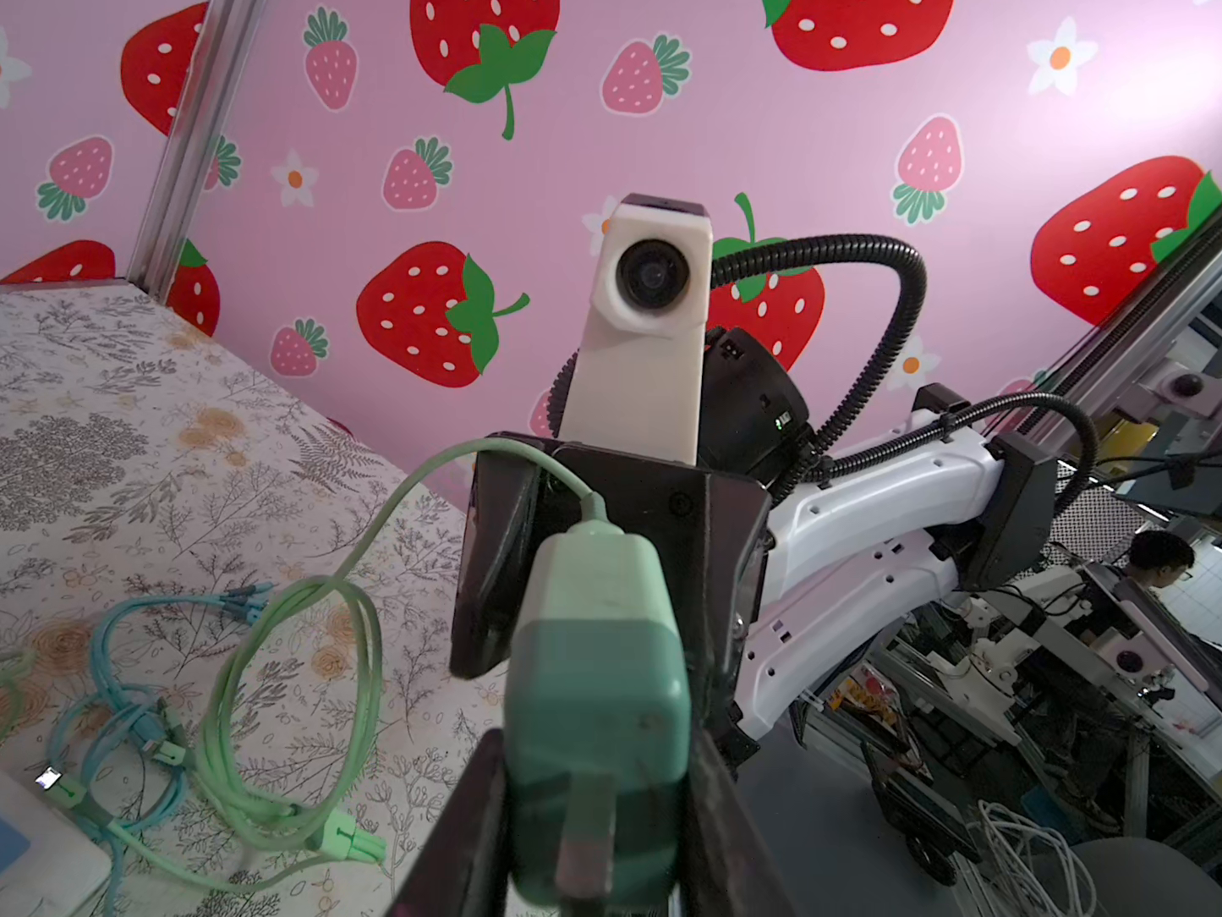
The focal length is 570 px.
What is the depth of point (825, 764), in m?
0.74
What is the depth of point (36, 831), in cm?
26.2
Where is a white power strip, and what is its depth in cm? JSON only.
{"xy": [8, 862], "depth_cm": 24.9}
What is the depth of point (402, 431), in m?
0.77
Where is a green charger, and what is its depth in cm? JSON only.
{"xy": [595, 703], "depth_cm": 7.9}
